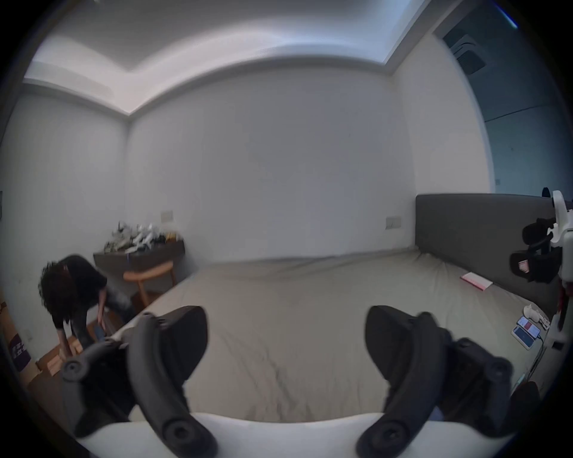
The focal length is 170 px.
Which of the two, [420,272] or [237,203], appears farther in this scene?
[237,203]

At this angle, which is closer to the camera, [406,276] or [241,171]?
[406,276]

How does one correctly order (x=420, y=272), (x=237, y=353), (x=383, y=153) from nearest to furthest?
(x=237, y=353)
(x=420, y=272)
(x=383, y=153)

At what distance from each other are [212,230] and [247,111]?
1.146 m

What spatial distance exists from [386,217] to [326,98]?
1227 mm

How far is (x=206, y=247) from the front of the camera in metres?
1.482

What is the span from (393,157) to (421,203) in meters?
0.492

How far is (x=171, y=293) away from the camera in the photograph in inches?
34.81

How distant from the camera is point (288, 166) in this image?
1.342m

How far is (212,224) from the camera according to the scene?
1.447 m

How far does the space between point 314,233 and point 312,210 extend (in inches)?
7.83

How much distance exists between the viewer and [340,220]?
1386 mm

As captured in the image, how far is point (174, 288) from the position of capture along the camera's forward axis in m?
0.952

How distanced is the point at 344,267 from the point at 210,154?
4.864ft

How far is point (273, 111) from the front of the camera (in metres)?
1.269

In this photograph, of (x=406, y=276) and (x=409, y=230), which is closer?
(x=406, y=276)

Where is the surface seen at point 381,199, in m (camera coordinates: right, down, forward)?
(0.836, -0.265, 1.339)

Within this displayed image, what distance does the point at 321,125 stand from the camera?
127.2cm

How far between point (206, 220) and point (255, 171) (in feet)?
2.058

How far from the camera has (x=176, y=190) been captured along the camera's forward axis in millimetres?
1415

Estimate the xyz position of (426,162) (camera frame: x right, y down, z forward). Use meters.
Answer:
(1.234, -0.602, 1.090)

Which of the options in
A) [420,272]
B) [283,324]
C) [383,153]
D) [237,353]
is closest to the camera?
[237,353]

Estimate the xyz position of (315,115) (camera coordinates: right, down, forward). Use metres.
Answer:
(0.253, -1.005, 1.258)
